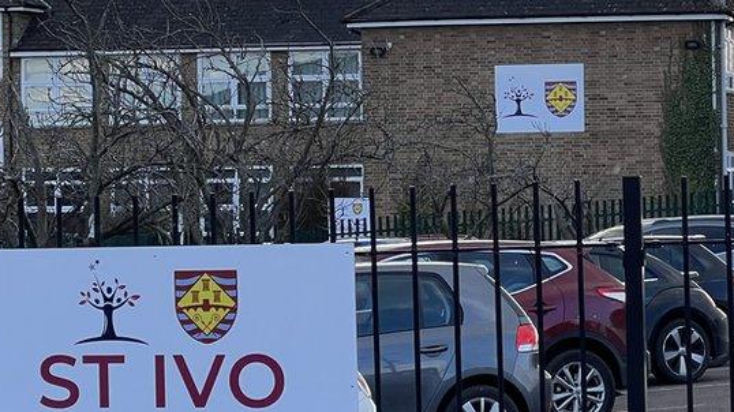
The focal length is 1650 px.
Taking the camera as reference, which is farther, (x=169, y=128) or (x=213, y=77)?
(x=213, y=77)

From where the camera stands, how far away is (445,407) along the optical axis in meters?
11.7

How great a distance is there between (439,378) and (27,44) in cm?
3427

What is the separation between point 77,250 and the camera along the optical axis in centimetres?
600

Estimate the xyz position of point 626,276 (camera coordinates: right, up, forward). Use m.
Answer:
(0.94, -0.25, 5.98)

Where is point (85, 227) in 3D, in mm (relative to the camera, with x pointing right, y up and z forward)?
(-2863, -215, 16755)

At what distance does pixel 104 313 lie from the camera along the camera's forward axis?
594 cm

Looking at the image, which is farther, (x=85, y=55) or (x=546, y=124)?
(x=546, y=124)

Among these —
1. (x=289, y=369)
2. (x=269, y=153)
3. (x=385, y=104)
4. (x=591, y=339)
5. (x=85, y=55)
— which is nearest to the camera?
(x=289, y=369)

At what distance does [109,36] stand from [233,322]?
1823cm

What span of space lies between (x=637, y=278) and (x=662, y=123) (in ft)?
113

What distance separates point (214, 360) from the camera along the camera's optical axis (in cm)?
587

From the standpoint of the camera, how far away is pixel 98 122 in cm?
1449

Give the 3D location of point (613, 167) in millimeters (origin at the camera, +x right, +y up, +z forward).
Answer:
(5961, 941, 39968)

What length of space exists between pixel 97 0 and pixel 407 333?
35.5 meters

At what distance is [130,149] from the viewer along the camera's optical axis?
79.9 feet

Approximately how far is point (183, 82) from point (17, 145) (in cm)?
186

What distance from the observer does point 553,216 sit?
3414 cm

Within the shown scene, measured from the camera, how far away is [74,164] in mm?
17120

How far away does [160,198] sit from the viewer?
57.2 ft

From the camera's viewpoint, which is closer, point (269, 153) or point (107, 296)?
point (107, 296)

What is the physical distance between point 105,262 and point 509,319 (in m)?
6.46

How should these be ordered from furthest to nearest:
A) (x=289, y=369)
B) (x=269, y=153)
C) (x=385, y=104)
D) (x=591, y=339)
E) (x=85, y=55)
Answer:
(x=385, y=104)
(x=269, y=153)
(x=85, y=55)
(x=591, y=339)
(x=289, y=369)
